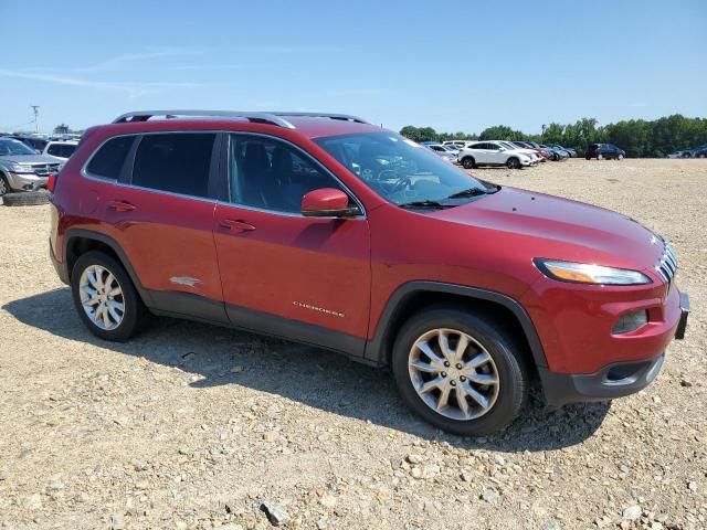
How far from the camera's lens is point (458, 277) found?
10.2 feet

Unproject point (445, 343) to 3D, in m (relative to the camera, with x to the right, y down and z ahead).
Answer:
(0.52, 0.44, 3.25)

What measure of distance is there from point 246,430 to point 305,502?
0.77m

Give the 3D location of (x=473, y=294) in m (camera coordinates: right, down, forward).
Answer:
(0.64, 0.16, 3.08)

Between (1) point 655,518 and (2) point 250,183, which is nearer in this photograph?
(1) point 655,518

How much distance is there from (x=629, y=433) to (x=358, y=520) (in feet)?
5.66

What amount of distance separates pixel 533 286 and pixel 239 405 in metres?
1.98

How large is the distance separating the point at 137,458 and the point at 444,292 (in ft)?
6.25

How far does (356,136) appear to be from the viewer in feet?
13.5

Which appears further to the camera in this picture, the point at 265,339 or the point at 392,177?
the point at 265,339

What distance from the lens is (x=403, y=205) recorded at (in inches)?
136

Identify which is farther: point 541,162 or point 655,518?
point 541,162

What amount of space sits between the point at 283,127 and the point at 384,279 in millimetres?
1320

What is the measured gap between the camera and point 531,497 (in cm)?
284

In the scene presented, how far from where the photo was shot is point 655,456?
3139mm

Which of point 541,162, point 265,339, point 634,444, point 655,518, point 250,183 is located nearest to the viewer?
point 655,518

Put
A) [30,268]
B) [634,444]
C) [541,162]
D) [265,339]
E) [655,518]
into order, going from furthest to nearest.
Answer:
[541,162] → [30,268] → [265,339] → [634,444] → [655,518]

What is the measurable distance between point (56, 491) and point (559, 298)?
268 centimetres

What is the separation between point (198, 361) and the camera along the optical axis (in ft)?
14.4

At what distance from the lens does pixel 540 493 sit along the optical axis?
287 cm

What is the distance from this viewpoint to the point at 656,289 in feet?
9.78

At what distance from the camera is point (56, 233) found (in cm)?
488

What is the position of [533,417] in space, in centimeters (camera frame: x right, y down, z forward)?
(109, 93, 353)
